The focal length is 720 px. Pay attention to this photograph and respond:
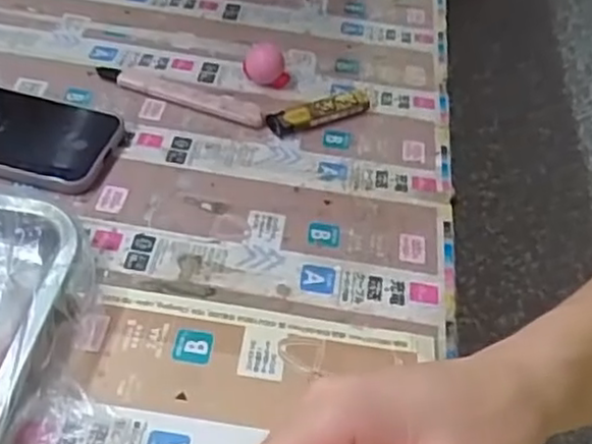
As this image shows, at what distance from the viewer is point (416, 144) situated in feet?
1.729

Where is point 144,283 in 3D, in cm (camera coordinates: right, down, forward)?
(-8.7, 3.5, 41.0)

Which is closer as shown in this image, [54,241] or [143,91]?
[54,241]

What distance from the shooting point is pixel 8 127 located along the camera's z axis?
47.6 centimetres

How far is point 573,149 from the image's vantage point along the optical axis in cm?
182.1

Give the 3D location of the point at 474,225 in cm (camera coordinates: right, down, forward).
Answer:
(37.7, 0.7, 154.2)

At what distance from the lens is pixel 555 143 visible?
1823mm

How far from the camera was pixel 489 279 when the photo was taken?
1444mm

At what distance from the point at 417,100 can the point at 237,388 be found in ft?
0.965

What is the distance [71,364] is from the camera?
0.362 metres

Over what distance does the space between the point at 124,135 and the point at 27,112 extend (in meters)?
0.069

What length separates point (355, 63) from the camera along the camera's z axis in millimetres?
594

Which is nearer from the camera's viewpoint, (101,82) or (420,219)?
(420,219)

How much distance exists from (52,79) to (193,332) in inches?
10.15

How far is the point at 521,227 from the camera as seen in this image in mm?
1561

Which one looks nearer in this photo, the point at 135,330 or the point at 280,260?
the point at 135,330

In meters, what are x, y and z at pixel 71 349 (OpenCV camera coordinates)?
(-0.115, 0.066, 0.369)

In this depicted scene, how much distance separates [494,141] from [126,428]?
1557 millimetres

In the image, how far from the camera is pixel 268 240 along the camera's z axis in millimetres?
444

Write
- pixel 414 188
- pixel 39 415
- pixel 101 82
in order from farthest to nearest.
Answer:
pixel 101 82 > pixel 414 188 > pixel 39 415

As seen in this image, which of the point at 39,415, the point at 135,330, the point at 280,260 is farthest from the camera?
the point at 280,260

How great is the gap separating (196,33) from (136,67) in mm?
72

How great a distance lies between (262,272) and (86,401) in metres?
0.126
